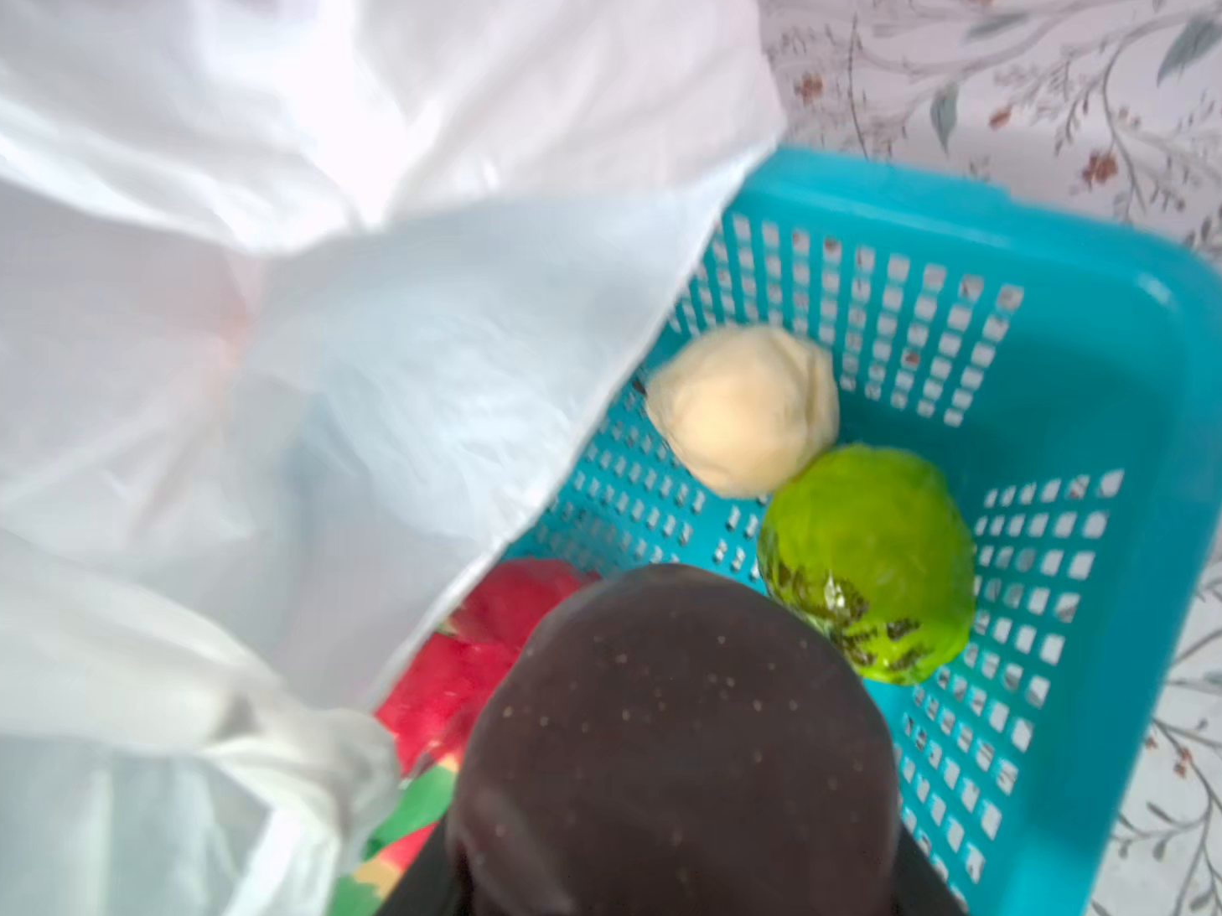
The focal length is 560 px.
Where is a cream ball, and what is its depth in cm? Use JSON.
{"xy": [741, 411], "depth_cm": 20.5}
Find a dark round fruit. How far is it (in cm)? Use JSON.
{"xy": [672, 731], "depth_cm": 6.9}
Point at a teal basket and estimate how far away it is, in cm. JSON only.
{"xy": [1133, 402], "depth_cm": 14.3}
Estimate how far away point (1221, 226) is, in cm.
22.7
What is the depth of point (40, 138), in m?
0.076
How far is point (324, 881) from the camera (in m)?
0.102
